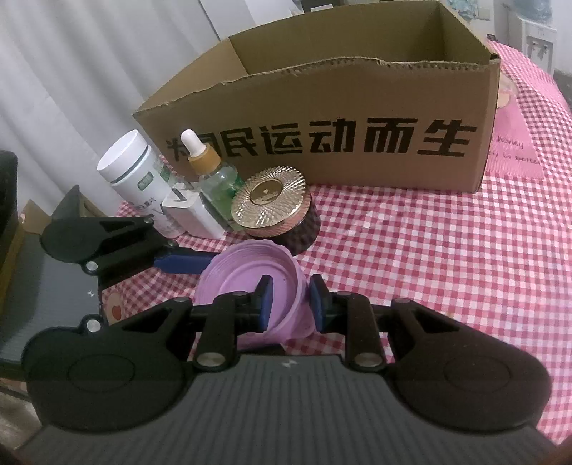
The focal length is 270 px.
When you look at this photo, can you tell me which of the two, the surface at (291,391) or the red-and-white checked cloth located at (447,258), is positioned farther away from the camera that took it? The red-and-white checked cloth located at (447,258)
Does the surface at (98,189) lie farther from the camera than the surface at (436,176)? Yes
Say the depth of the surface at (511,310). 116 mm
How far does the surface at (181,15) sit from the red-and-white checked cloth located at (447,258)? 1573 mm
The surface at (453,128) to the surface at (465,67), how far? 43 mm
